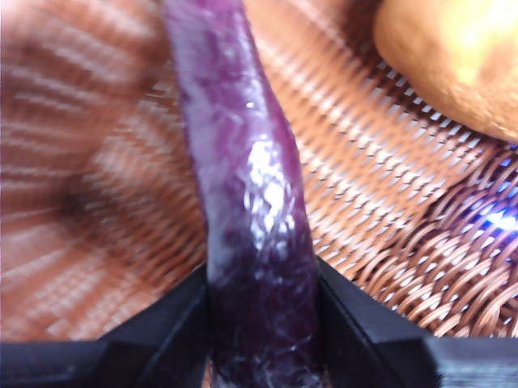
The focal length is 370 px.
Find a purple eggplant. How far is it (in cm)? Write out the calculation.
Pixel: (261, 267)
Edges: (202, 198), (302, 185)
Size in the image = √((302 - 202)² + (198 - 185)²) = 101 px
Real size ≈ 2.7 cm
Depth = focal length × real size / size in the image = 370 × 2.7 / 101 = 9.9 cm
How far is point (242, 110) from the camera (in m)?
0.10
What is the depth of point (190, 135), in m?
0.10
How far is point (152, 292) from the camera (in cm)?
16.3
